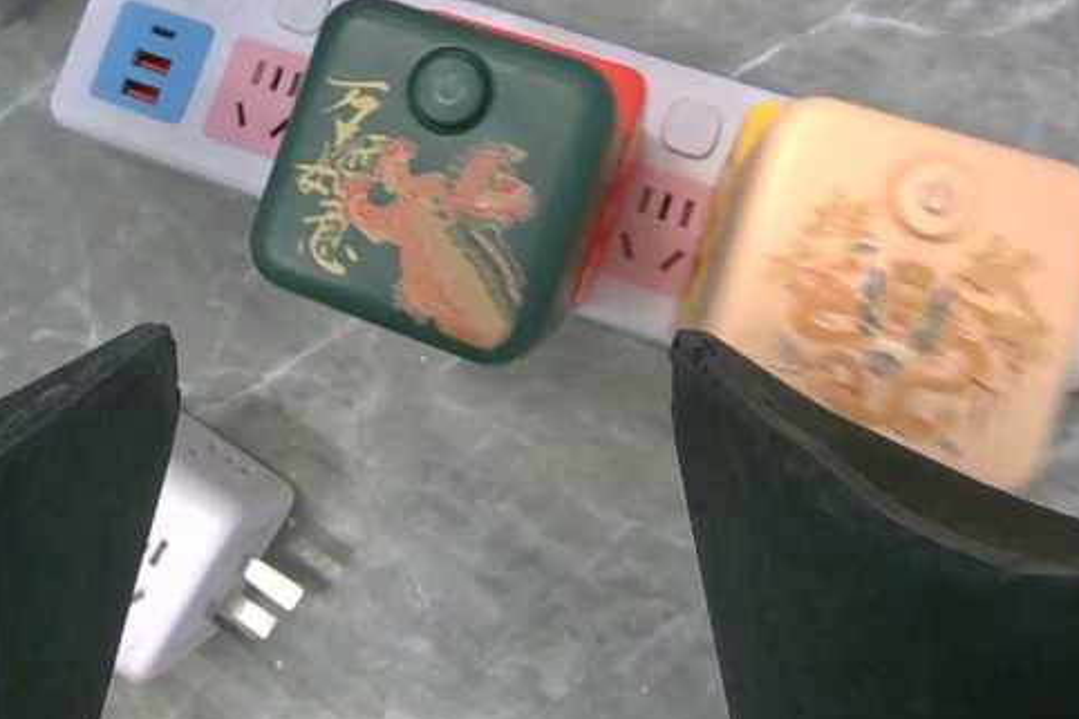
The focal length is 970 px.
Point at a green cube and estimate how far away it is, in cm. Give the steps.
Position in the image: (455, 135)
Endpoints: (287, 130), (593, 232)
Size in the image = sqrt((593 - 287)^2 + (232 - 130)^2) = 323 px
Actual size ≈ 5.8 cm
Distance from the camera = focal length * actual size / size in the image = 970 * 5.8 / 323 = 17.4 cm
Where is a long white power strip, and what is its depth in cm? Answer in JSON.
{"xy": [211, 1], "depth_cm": 31.1}
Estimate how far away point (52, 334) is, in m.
0.338
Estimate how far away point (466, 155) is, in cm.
17.0
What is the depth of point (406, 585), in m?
0.308
